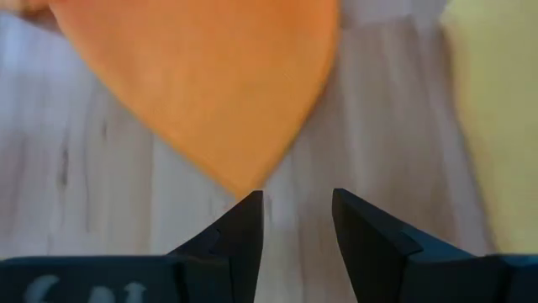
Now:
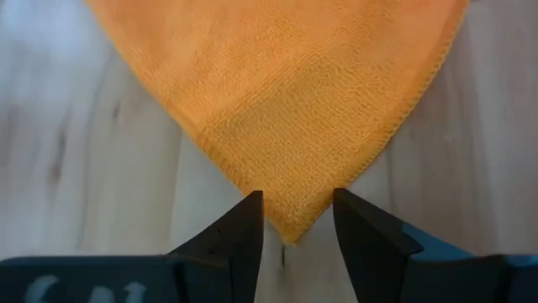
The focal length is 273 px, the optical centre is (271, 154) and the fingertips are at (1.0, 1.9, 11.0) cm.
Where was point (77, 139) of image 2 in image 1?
[77, 153]
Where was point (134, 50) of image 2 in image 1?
[114, 80]
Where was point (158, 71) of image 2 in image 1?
[135, 96]
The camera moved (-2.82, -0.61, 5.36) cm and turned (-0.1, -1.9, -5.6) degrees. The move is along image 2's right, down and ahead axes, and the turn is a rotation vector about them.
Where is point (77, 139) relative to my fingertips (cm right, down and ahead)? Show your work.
In image 1: (77, 153)
Lens distortion: small, but the point shifts too little to triangulate reliably
Depth ≈ 15.2 cm
Right of the camera = (x − centre x) × depth / focal length = (77 − 271) × 15.2 / 273 = -10.8 cm
Down from the camera = (y − centre y) × depth / focal length = (139 − 154) × 15.2 / 273 = -0.8 cm
Offset = (right, down, depth) − fingertips = (-10.8, -0.8, 15.2) − (1.0, 1.9, 11.0) = (-11.8, -2.7, 4.2) cm
If I closed now, would that point be between the fingertips? no
